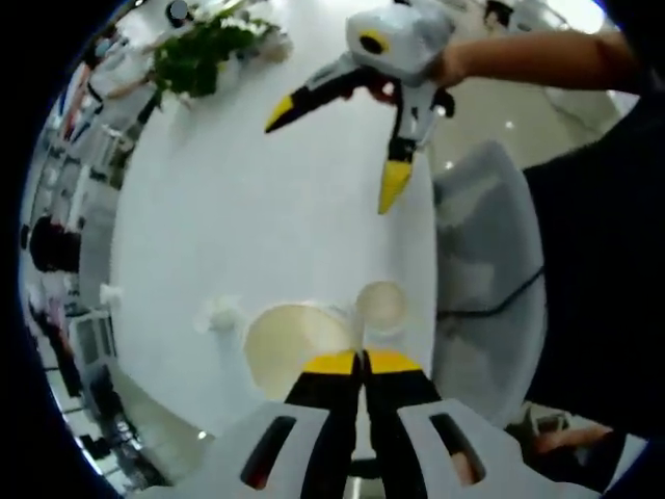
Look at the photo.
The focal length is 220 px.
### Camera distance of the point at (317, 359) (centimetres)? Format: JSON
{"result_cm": 9.5}

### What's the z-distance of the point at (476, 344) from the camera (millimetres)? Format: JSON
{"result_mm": 300}

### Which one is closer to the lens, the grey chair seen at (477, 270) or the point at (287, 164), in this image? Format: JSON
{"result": "grey chair seen at (477, 270)"}

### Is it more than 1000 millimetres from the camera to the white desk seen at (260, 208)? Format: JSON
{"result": false}

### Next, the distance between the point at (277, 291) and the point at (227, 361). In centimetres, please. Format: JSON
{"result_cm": 21.6}

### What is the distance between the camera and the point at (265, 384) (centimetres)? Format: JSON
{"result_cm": 10.1}

